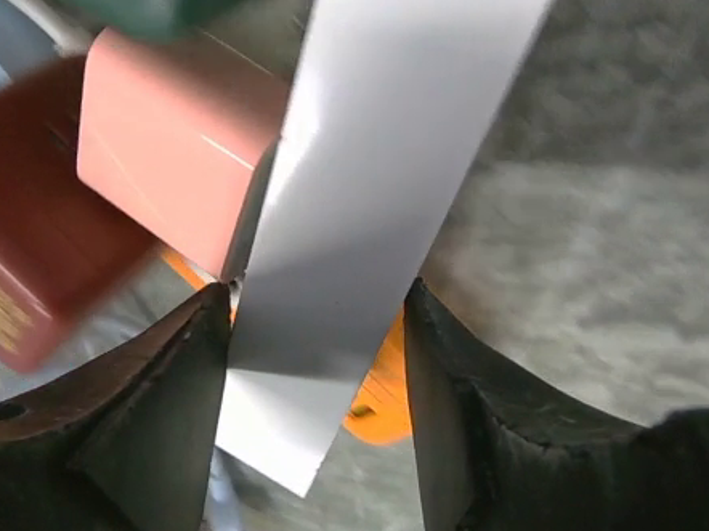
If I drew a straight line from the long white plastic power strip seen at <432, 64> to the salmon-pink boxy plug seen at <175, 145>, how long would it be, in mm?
51 mm.
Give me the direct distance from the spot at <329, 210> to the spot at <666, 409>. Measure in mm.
153 mm.
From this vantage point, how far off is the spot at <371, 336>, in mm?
126 mm.
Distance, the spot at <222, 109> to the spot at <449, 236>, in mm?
105 mm.
